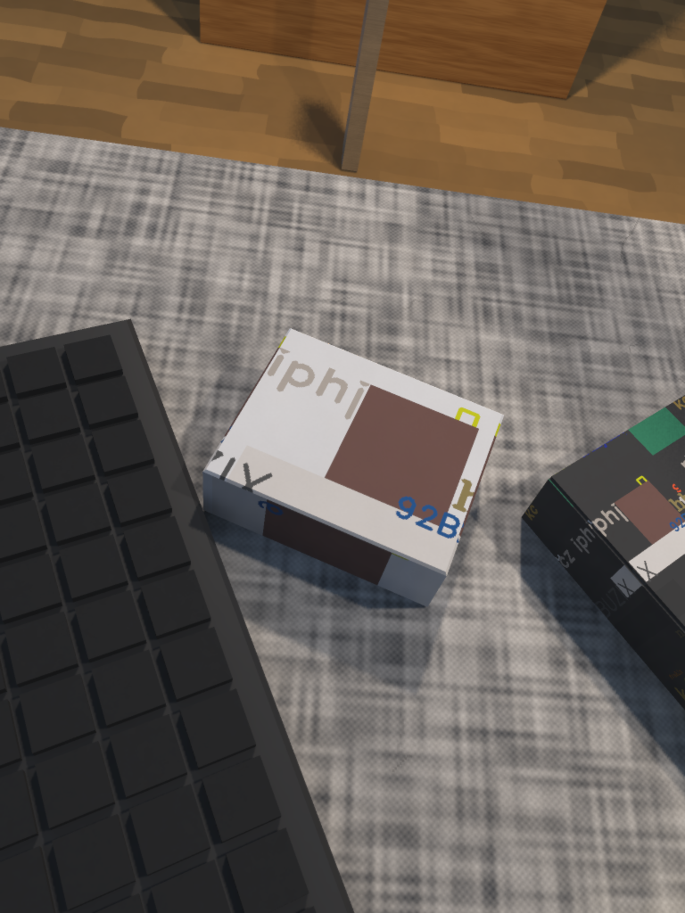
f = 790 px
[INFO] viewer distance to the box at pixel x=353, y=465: 9.9 inches.
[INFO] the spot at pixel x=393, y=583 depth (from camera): 10.0 inches.
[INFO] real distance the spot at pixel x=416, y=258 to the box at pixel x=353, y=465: 5.2 inches.
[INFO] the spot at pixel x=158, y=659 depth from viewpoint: 8.8 inches.
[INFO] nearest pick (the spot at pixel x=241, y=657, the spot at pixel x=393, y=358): The spot at pixel x=241, y=657.
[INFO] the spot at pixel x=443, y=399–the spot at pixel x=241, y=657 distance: 4.3 inches.
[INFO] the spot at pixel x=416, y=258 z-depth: 13.6 inches.
